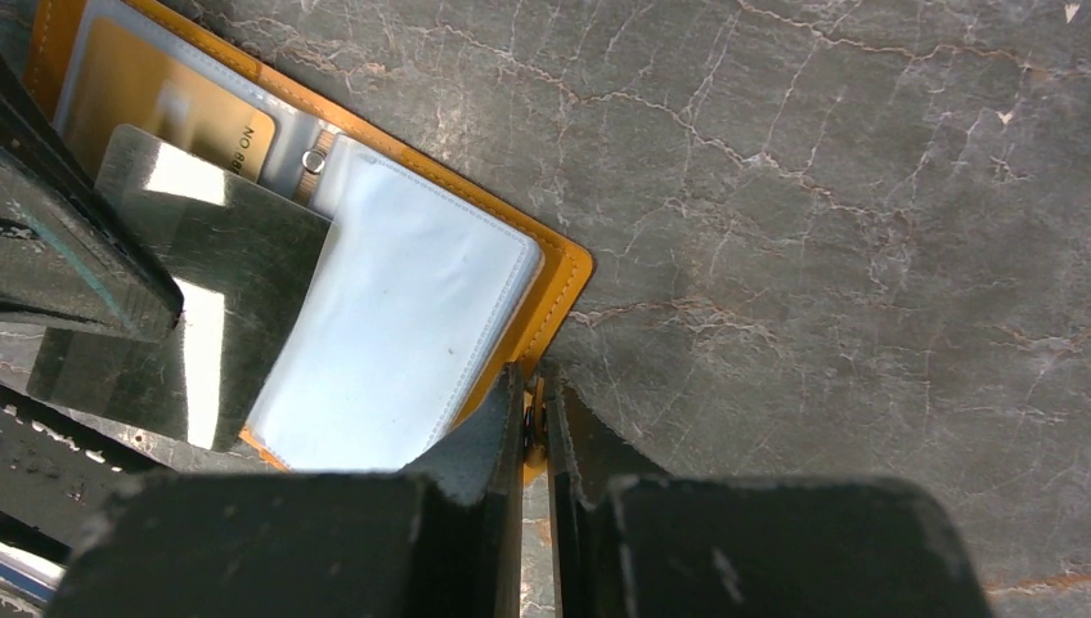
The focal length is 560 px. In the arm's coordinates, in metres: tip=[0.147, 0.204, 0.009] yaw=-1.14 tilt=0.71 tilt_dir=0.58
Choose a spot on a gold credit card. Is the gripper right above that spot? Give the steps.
Gold credit card: pixel (138, 89)
Going straight down, the gripper lands at: (539, 366)
Gap right in the picture ≈ -0.105 m
Gap up in the picture ≈ 0.075 m
Picture right, in the arm's axes = (cos(yaw), sin(yaw)) = (cos(-1.14), sin(-1.14)) = (0.418, -0.909)
Picture up, in the arm's axes = (-sin(yaw), cos(yaw)) = (0.909, 0.418)
Move = gap right × picture right + gap up × picture up = -0.105 × (0.418, -0.909) + 0.075 × (0.909, 0.418) = (0.024, 0.127) m
New position = tip + move = (0.147, 0.204) + (0.024, 0.127) = (0.171, 0.331) m
Length of the move = √(0.024² + 0.127²) = 0.129 m
Lined up (within 0.02 m)? 0.129 ≥ 0.02, so no
